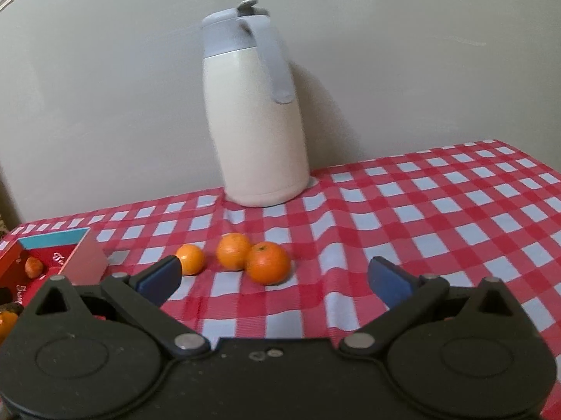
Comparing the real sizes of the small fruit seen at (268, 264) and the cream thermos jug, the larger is the cream thermos jug.
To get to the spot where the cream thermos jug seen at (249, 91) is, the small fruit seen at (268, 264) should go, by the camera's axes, 2 centimeters left, 18 centimeters up and 8 centimeters forward.
